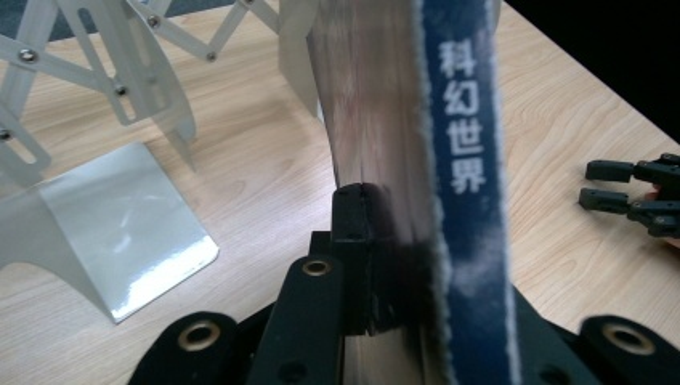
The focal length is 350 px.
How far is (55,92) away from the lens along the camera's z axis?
31.9cm

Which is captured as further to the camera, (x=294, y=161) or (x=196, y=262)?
(x=294, y=161)

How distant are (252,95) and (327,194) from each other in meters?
0.14

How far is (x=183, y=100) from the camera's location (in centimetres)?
19.9

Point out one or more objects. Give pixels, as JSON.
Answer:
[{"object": "magazine", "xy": [401, 151]}]

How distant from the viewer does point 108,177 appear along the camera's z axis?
0.946ft

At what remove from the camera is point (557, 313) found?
0.30m

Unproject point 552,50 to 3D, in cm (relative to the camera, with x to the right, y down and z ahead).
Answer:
(31.5, -20.9, 50.8)

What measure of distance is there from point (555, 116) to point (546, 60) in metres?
0.11

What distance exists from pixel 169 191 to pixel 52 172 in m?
0.09

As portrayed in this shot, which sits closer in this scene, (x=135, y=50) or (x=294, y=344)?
(x=294, y=344)

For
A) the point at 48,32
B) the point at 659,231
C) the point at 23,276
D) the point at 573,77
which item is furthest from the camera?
the point at 573,77

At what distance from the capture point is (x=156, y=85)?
23.3 cm

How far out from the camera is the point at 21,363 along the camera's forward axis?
0.22m

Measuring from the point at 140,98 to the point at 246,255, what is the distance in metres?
0.15

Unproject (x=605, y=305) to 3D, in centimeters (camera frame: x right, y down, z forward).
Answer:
(24.3, 10.3, 31.3)

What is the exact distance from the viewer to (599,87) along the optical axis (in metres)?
0.48

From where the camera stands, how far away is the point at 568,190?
37.6 centimetres
